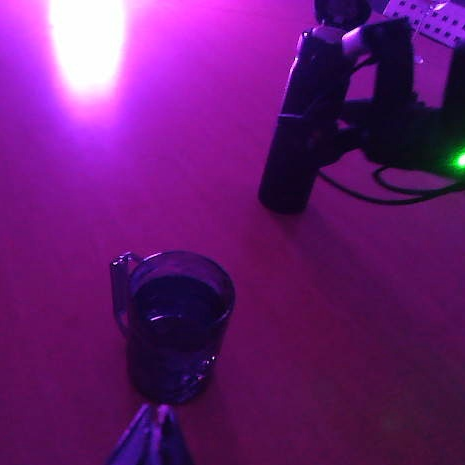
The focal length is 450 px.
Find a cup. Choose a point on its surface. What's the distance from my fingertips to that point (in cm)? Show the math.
Where the fingertips would meet: pixel (154, 423), depth ≈ 9.5 cm
Cup: pixel (173, 297), depth ≈ 34.6 cm
Forward = object depth - fingertip depth = 34.6 - 9.5 = 25.1 cm
Right of the fingertips ≈ -1.0 cm
Down from the fingertips ≈ 0.5 cm
Straight-line distance = √(forward² + right² + down²) = √(25.1² + (-1.0)² + 0.5²) = 25.1 cm
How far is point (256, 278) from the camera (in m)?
0.476
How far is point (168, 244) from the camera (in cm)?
49.8
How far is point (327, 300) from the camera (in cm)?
46.7
